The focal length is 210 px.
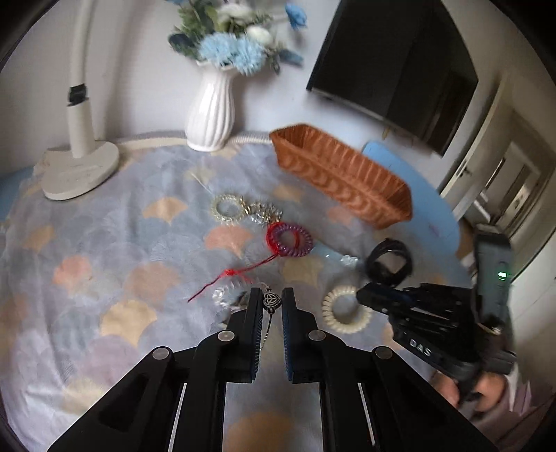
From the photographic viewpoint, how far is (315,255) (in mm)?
272

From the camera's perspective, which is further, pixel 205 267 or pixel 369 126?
pixel 369 126

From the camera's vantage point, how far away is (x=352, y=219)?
1.170ft

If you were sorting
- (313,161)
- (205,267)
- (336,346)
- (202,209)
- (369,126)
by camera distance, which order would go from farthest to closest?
(369,126)
(313,161)
(202,209)
(205,267)
(336,346)

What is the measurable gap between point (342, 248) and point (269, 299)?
192 mm

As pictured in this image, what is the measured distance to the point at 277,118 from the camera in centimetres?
48.2

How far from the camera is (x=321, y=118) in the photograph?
1.745ft

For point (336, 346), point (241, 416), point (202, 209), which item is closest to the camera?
point (336, 346)

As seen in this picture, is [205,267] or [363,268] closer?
[205,267]

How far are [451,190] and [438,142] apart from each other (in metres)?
0.948

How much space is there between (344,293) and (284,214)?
5.50 inches

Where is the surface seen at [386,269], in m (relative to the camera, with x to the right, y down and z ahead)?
(0.164, 0.046, 0.280)

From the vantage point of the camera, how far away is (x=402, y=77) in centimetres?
37.6

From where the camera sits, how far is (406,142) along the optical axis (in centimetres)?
77.2

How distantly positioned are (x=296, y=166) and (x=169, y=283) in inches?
11.23

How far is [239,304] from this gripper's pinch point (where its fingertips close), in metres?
0.081

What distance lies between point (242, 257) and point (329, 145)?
1.202 feet

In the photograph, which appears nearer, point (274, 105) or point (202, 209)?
point (202, 209)

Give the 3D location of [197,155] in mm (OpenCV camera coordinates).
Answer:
(-137, -147, 350)

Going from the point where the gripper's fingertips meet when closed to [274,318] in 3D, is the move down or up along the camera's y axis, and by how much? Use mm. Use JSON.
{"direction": "down", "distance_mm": 44}

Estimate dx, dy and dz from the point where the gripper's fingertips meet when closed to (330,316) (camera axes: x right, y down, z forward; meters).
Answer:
(0.061, 0.050, 0.083)

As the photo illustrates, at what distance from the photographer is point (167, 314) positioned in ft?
0.552

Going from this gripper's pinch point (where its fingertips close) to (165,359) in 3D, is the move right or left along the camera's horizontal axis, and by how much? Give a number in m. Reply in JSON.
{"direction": "left", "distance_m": 0.039}

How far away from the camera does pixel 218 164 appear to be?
1.142 ft

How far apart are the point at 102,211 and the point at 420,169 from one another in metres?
1.429

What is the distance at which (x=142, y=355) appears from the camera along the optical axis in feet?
0.444

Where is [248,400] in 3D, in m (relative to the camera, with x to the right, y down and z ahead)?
(-0.020, 0.134, 0.139)
